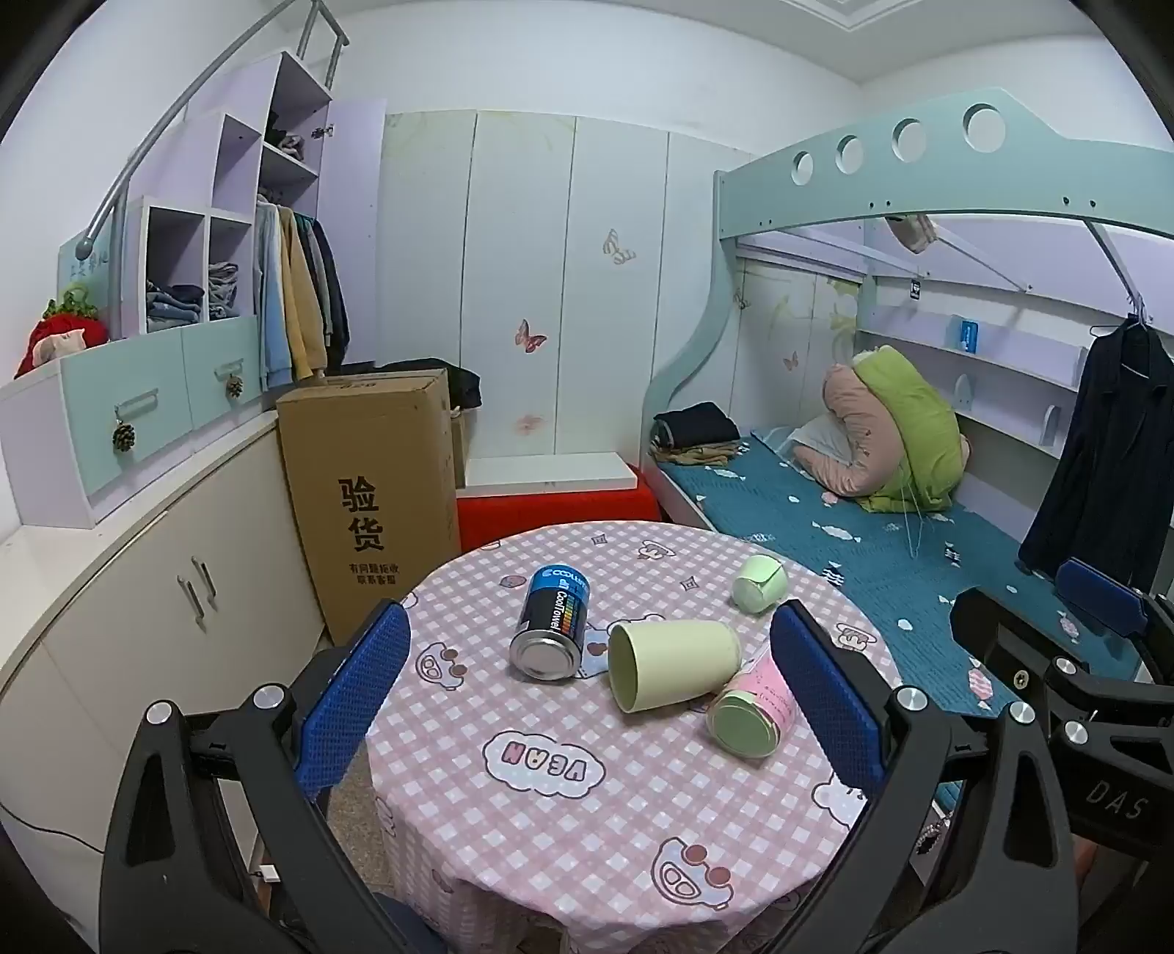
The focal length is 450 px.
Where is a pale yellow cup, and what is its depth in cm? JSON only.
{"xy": [674, 660], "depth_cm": 34.4}
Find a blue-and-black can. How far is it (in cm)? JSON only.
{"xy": [548, 641], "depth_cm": 37.7}
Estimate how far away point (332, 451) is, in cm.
105.0
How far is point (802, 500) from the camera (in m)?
1.498
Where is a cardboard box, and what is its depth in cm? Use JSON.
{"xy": [365, 442], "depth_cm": 105.8}
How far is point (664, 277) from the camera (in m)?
1.762
